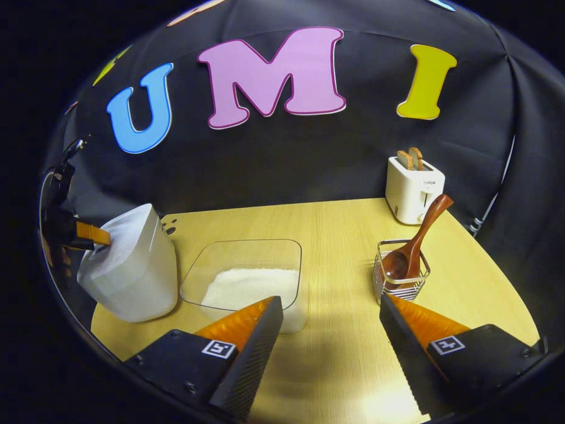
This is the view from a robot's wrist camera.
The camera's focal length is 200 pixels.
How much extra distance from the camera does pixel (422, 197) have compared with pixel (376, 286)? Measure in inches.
4.1 in.
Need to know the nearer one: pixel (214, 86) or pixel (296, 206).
Pixel (214, 86).
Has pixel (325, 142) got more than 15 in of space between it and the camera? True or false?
True.
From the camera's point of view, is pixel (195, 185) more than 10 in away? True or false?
True.
